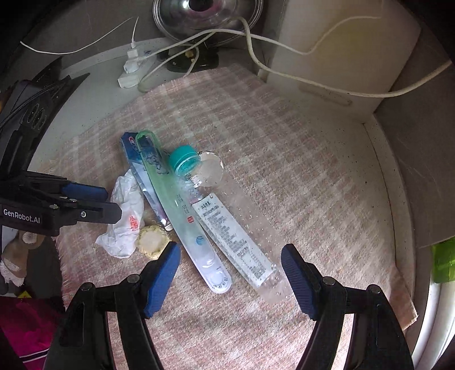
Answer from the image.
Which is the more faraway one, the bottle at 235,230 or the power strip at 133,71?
The power strip
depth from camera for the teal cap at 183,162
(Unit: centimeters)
Approx. 18 cm
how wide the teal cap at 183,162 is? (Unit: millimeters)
Approx. 32 mm
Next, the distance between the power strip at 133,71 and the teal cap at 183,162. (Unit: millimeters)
Approx. 325 mm
